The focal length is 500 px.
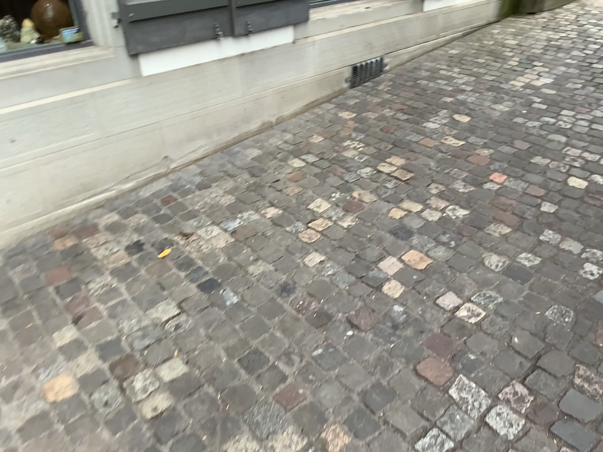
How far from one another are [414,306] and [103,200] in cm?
166

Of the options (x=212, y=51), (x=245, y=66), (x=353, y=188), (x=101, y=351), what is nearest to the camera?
(x=101, y=351)

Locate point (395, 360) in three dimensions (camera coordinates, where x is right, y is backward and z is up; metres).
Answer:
(0.33, -1.65, -0.44)

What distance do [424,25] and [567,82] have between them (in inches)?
46.1

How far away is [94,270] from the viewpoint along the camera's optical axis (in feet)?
6.95

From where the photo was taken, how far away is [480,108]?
10.9 ft

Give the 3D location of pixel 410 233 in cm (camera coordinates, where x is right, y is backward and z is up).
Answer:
(51, -222, -3)

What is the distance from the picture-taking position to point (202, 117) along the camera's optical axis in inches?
111

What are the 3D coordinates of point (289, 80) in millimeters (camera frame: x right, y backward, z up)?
(-43, -3199, 939)

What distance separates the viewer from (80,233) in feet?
7.73

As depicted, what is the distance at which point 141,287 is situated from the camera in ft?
6.60

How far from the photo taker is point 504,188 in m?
2.48

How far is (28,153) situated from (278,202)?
3.77 feet

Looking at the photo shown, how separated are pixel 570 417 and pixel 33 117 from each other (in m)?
2.33

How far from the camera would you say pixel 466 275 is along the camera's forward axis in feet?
6.46

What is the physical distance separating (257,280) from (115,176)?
3.52ft

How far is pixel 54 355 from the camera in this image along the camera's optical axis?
1.74m

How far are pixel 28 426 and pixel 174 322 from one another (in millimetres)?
549

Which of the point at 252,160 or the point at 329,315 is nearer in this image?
the point at 329,315

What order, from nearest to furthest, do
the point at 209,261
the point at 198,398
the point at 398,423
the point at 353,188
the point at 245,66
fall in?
the point at 398,423 < the point at 198,398 < the point at 209,261 < the point at 353,188 < the point at 245,66

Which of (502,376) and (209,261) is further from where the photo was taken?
(209,261)

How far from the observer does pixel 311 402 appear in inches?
60.2
